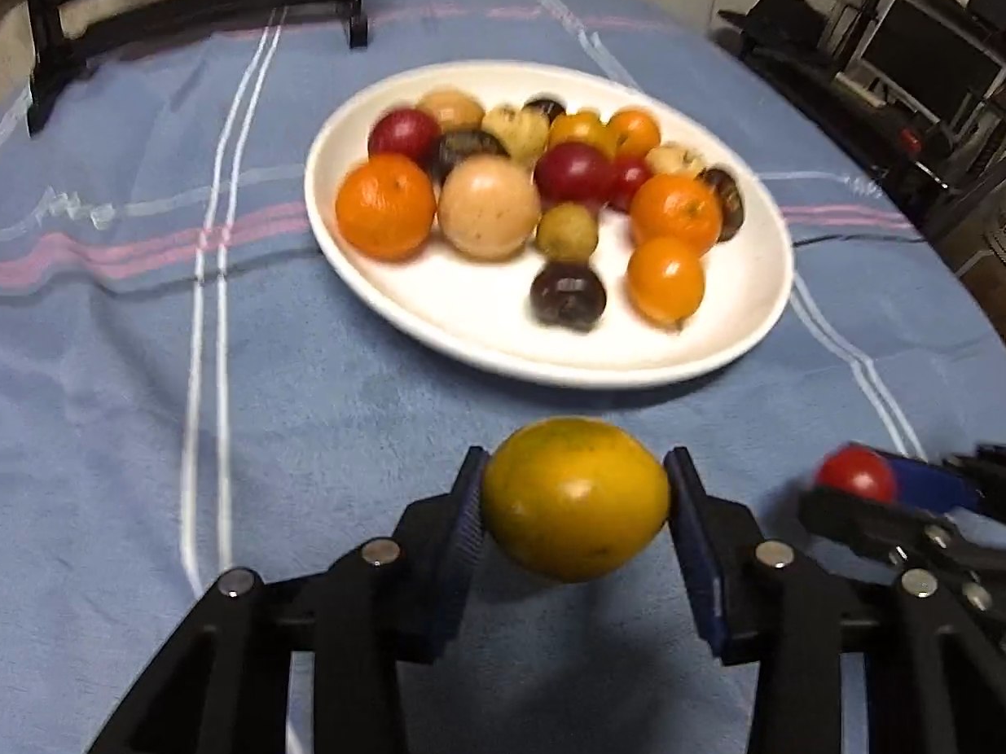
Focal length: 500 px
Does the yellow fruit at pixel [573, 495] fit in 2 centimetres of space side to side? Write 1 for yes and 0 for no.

0

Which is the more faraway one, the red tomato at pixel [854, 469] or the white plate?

white plate

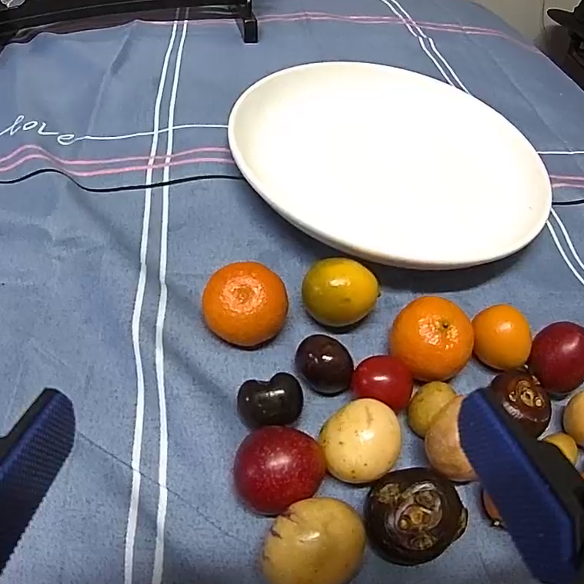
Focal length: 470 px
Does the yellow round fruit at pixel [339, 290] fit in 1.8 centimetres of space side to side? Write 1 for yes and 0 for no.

0

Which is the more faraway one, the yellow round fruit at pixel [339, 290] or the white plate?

white plate

